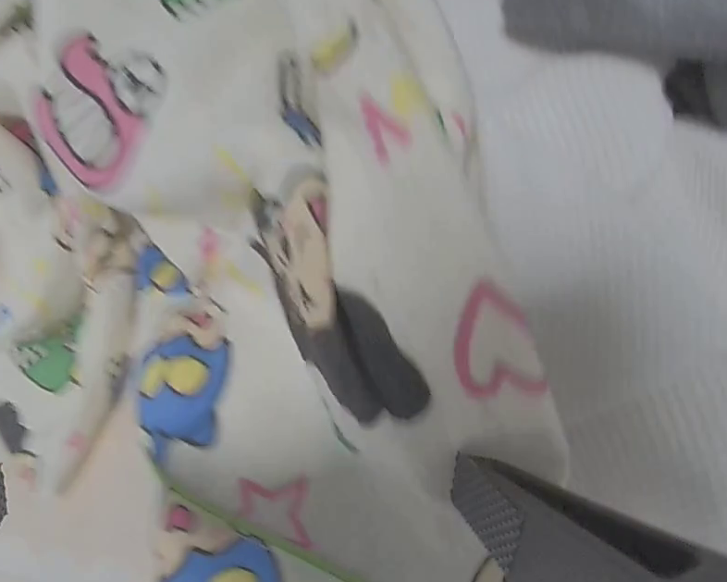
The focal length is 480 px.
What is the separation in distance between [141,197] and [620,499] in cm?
13.2

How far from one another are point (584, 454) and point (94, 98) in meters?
0.15

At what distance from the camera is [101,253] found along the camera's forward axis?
16.8 cm

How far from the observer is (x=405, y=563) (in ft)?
0.38

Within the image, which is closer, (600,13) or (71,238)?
(600,13)

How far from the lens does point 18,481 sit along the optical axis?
0.523 feet

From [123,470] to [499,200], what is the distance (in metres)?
0.15

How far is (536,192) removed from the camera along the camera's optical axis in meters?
0.11

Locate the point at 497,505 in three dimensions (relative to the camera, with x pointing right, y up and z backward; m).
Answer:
(0.025, -0.037, -0.084)

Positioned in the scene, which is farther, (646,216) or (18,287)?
(18,287)

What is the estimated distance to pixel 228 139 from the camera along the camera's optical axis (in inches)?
4.17

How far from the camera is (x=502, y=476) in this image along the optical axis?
8.4cm

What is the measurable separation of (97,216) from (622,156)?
0.17m

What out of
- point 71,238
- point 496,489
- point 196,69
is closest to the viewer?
point 496,489

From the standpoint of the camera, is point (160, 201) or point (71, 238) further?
point (71, 238)

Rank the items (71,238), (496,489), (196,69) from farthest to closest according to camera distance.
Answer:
(71,238) > (196,69) > (496,489)

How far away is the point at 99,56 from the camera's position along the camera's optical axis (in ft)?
0.37

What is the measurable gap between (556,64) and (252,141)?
0.08 meters

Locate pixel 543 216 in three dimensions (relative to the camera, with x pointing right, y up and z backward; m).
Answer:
(0.040, 0.015, -0.107)

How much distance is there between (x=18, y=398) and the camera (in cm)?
16.3

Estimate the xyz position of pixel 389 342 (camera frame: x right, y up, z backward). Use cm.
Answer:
(0.5, -1.0, -9.5)

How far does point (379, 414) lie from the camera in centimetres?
10.0
